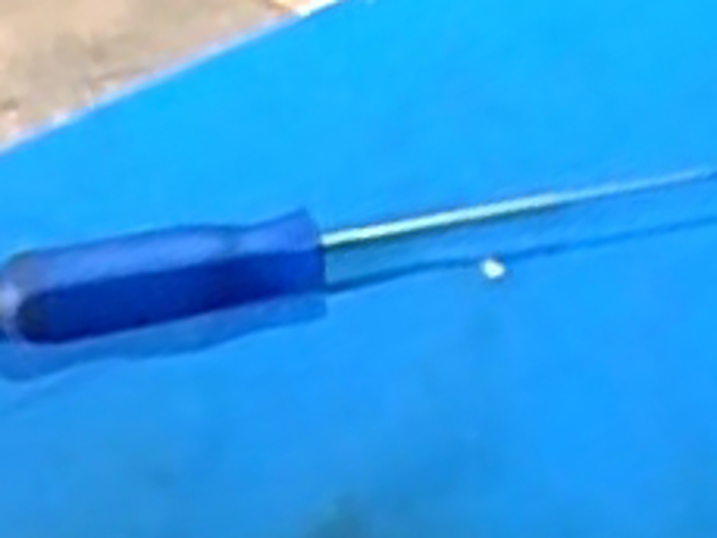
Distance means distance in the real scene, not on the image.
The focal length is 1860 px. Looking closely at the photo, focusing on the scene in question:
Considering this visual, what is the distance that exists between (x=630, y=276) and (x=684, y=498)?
6.5cm

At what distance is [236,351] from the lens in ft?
1.423

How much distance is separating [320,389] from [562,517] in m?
0.063

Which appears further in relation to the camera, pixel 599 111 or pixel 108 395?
pixel 599 111

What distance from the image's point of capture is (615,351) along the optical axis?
42.9 cm

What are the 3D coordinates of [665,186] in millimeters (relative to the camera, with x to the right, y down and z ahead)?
(76, -21, 460)

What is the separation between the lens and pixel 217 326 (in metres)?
0.438

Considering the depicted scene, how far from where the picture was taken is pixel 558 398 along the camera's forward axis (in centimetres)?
41.9

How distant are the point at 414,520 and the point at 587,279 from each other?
0.270 ft

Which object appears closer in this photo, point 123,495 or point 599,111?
point 123,495

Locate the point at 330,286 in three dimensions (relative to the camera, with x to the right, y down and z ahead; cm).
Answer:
(-0.7, 0.4, 44.6)

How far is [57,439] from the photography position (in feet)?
1.369

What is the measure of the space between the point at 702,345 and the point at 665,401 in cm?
1.9

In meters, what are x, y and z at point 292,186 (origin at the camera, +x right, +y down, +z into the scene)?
(-0.016, -0.020, 0.452)

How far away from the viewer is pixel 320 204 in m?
0.452

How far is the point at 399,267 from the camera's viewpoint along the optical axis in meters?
0.450

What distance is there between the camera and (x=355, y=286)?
446 mm

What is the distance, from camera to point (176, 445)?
412 mm

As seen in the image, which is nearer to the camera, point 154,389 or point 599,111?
point 154,389

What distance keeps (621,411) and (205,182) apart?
11.5cm
